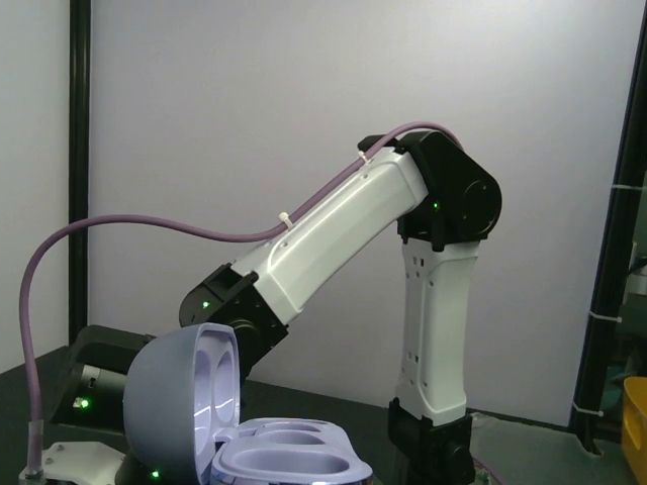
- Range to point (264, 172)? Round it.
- around 85 cm
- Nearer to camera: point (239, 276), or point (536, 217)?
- point (239, 276)
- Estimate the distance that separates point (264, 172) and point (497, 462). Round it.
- around 62 cm
